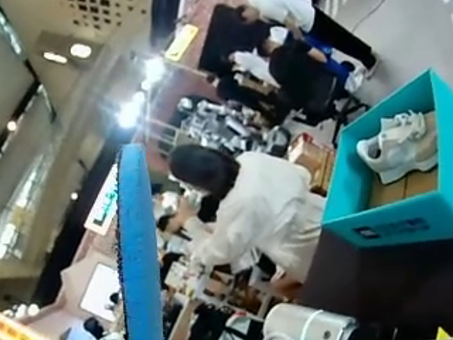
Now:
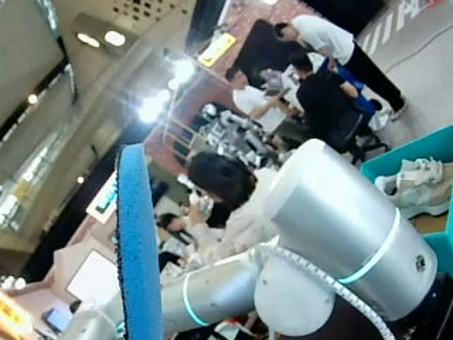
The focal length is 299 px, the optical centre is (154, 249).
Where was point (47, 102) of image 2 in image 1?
[26, 126]
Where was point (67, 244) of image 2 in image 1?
[72, 262]
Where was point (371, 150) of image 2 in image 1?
[352, 113]
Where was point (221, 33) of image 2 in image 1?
[183, 25]
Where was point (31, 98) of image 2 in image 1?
[10, 125]
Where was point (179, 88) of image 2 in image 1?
[152, 88]
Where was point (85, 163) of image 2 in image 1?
[76, 179]
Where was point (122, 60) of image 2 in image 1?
[92, 70]
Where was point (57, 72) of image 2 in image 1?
[31, 95]
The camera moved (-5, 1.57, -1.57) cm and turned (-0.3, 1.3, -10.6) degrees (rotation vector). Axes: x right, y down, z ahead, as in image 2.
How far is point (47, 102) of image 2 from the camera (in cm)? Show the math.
Match in image 1: (26, 126)
Lens distortion: too large to triangulate
Estimated depth ~ 552.7 cm
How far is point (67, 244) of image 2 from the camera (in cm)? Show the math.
Match in image 1: (72, 262)
Lens distortion: small
Without the rotation = (72, 262) rotated by (0.3, -1.3, 10.6) degrees = (64, 244)
Parallax in x = 64 - 67 = -3 px, too small to triangulate
Estimated depth ~ 705.7 cm
